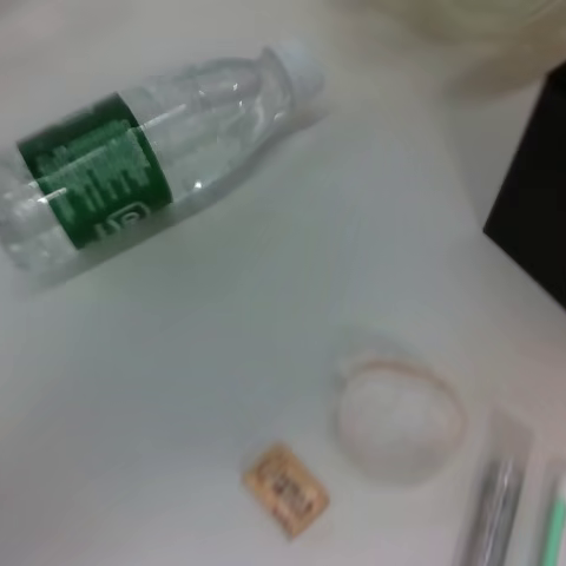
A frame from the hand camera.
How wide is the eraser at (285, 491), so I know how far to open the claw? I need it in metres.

0.024 m.

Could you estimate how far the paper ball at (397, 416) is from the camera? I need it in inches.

12.3 in.

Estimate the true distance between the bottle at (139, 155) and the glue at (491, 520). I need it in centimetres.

22.0 cm.

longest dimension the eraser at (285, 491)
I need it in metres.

0.035 m.

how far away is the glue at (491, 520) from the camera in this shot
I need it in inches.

11.5 in.

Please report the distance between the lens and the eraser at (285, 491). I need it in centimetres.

30.5 cm.

